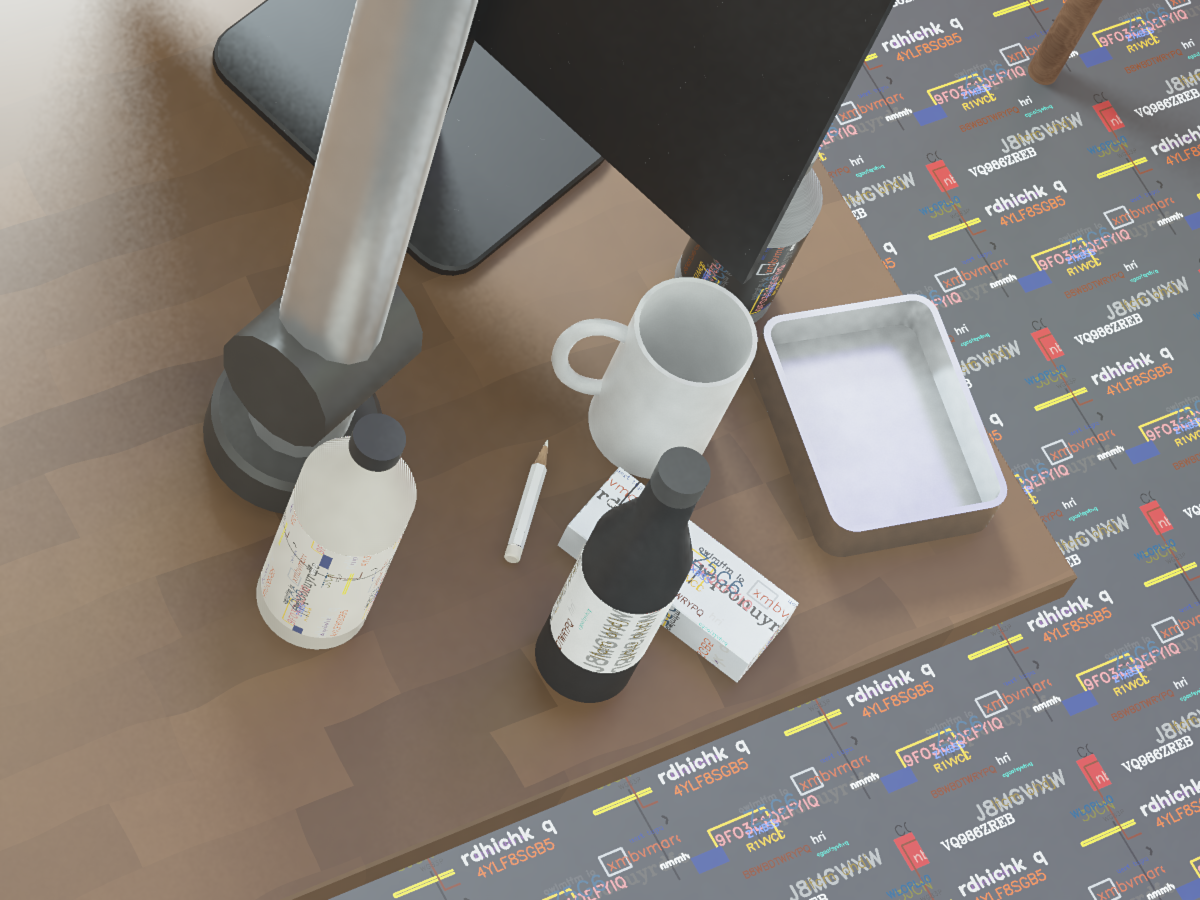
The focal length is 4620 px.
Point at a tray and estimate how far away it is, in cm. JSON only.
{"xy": [877, 425], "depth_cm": 287.0}
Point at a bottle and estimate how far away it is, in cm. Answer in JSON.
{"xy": [338, 536], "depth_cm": 258.5}
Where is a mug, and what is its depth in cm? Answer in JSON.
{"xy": [664, 371], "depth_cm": 271.9}
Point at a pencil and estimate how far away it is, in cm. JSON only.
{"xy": [527, 507], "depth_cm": 277.2}
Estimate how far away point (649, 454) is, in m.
2.789
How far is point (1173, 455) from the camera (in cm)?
402.0
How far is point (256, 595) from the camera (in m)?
2.707
